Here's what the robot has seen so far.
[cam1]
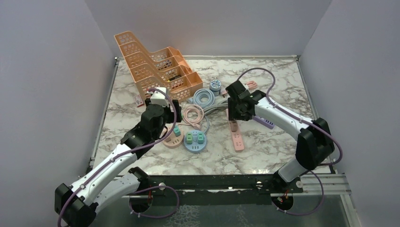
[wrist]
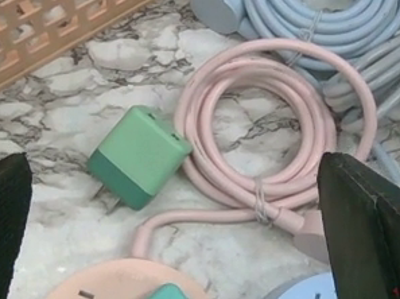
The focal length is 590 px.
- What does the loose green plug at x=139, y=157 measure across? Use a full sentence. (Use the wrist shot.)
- The loose green plug at x=139, y=157 measures 4.9 cm across.
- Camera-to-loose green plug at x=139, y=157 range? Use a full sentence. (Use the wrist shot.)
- The distance between the camera and the loose green plug at x=139, y=157 comes out to 31.8 cm.
